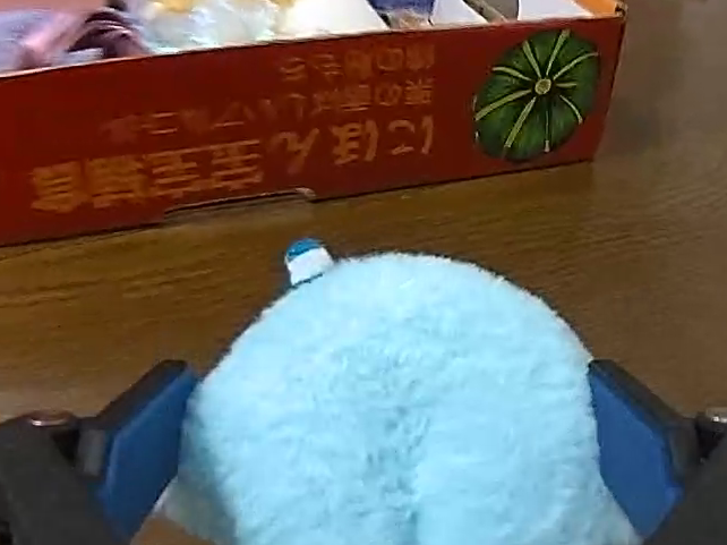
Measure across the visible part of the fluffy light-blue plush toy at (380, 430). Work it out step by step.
Actual size ≈ 6.5 cm
Opposite edges: (184, 426), (596, 436)
Apparent size = √((596 - 184)² + (436 - 426)²) = 412 px
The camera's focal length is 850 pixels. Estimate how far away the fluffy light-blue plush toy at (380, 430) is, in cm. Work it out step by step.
Distance = focal length × actual size / apparent size = 850 × 6.5 / 412 = 13.4 cm
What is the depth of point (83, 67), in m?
0.265
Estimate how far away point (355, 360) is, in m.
0.128
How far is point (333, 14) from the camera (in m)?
0.378
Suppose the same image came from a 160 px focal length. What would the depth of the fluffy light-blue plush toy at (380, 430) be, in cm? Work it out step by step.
Distance = focal length × actual size / apparent size = 160 × 6.5 / 412 = 2.5 cm
